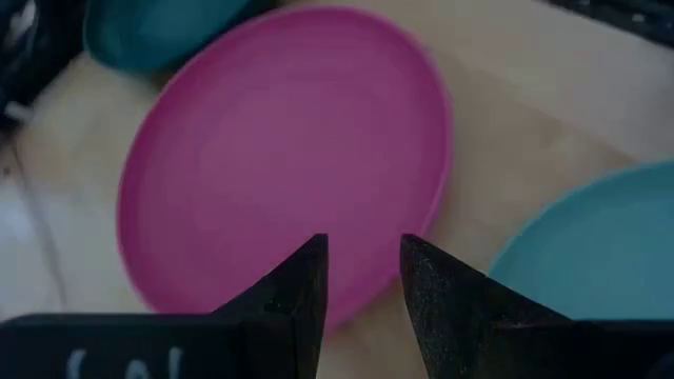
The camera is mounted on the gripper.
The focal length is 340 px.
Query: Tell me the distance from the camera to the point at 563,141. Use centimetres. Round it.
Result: 16 cm
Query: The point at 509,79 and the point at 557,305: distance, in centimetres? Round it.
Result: 12 cm
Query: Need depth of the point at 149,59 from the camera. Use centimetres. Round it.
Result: 27 cm
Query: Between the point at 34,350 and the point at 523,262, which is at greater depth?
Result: the point at 523,262
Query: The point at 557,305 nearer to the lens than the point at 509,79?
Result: yes
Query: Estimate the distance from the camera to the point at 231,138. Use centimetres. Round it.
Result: 22 cm
